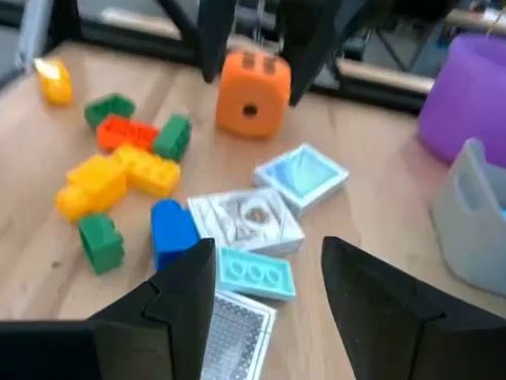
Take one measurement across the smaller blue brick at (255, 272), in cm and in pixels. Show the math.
Physical span ≈ 3.4 cm
Endpoints: (252, 295), (259, 254)
Apparent span = √((259 - 252)² + (295 - 254)²) = 42 px
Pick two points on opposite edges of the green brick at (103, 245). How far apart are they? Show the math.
Physical span ≈ 4.3 cm
Endpoints: (90, 215), (114, 267)
Apparent span = √((114 - 90)² + (267 - 215)²) = 57 px
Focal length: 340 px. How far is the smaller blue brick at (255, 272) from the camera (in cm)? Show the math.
Distance = focal length · physical span / apparent span = 340 · 3.4 / 42 = 27.5 cm
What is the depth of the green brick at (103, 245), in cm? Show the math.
Distance = focal length · physical span / apparent span = 340 · 4.3 / 57 = 25.6 cm
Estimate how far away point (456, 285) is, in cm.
31.2
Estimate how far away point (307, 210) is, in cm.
34.2
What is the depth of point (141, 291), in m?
0.068
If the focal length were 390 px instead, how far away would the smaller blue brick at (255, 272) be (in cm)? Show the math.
Distance = focal length · physical span / apparent span = 390 · 3.4 / 42 = 31.6 cm
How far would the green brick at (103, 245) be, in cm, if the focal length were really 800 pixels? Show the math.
Distance = focal length · physical span / apparent span = 800 · 4.3 / 57 = 60.4 cm
